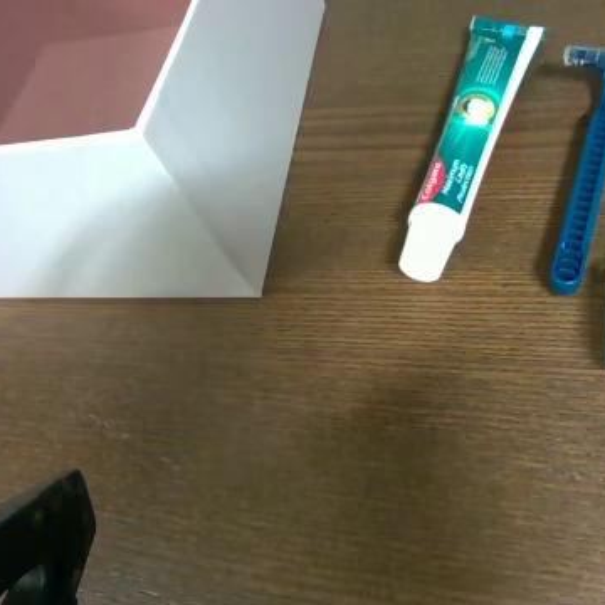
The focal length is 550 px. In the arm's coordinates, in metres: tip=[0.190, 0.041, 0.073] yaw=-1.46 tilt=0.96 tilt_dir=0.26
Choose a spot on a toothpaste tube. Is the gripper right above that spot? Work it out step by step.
Toothpaste tube: at (505, 42)
Going straight down, the gripper lands at: (411, 549)
Offset right in the picture ≈ 0.055 m
Offset up in the picture ≈ 0.209 m
Picture right, in the arm's axes = (cos(yaw), sin(yaw)) = (cos(-1.46), sin(-1.46)) = (0.111, -0.994)
Picture up, in the arm's axes = (-sin(yaw), cos(yaw)) = (0.994, 0.111)
Move = offset right × picture right + offset up × picture up = 0.055 × (0.111, -0.994) + 0.209 × (0.994, 0.111) = (0.214, -0.031) m
Goal = tip + move = (0.190, 0.041) + (0.214, -0.031) = (0.404, 0.010) m
Length of the move = √(0.214² + (-0.031)²) = 0.216 m
Lined up (within 0.02 m)? 0.216 ≥ 0.02, so no
